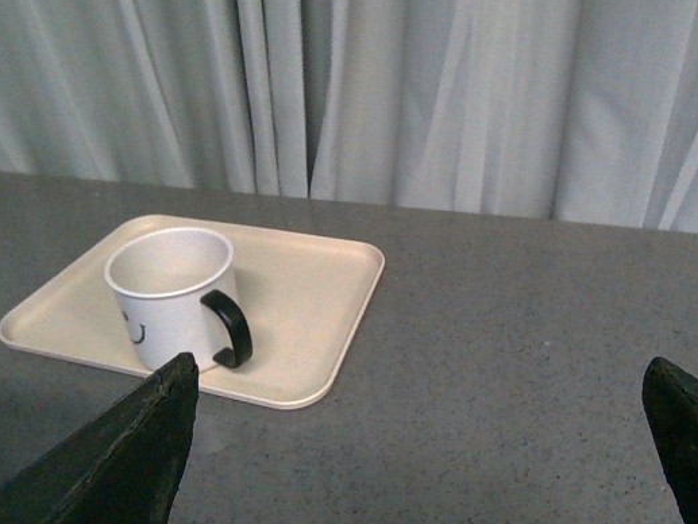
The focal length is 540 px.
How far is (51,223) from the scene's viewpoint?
0.673 metres

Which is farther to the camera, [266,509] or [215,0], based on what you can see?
[215,0]

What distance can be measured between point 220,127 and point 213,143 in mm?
37

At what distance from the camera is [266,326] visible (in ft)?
1.594

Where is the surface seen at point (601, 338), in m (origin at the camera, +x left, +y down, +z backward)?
(-0.220, 0.067, -0.457)

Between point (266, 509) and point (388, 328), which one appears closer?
point (266, 509)

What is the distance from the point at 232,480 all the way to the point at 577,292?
0.356 meters

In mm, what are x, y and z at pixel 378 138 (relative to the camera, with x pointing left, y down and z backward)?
(-36, -147, -637)

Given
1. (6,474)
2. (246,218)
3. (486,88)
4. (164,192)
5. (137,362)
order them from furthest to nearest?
(164,192) → (246,218) → (486,88) → (137,362) → (6,474)

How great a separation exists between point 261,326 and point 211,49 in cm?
31.9

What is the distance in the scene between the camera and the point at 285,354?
45.4 centimetres

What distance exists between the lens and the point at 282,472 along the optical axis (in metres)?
0.361

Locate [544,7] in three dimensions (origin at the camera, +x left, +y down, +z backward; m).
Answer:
(-0.192, -0.250, -0.510)

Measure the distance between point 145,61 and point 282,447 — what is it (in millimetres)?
480

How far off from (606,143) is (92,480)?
57.9 centimetres

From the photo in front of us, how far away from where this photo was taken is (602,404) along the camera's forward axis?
39.5cm

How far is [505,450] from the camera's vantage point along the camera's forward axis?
36.6cm

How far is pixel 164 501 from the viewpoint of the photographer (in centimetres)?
8.9

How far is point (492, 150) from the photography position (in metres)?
0.597

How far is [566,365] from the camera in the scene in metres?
0.432

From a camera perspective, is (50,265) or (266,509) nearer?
(266,509)

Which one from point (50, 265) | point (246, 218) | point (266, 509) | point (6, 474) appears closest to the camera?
point (266, 509)

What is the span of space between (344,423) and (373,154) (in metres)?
0.360
